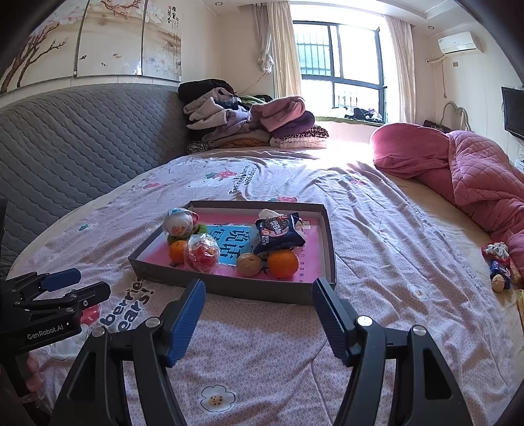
<question>Is the red wrapped ball narrow enough to fit between fingers with a 9 cm opening? Reply YES or NO.</question>
<answer>YES.</answer>
<question>Express, in the camera's frame, the shift needed to bring the red wrapped ball at (201, 252) to the location of the walnut at (249, 264): left/right, up/down, forward/back. Report lengths in cm.</question>
<answer>right: 6.0 / down: 1.5 / forward: 1.0</answer>
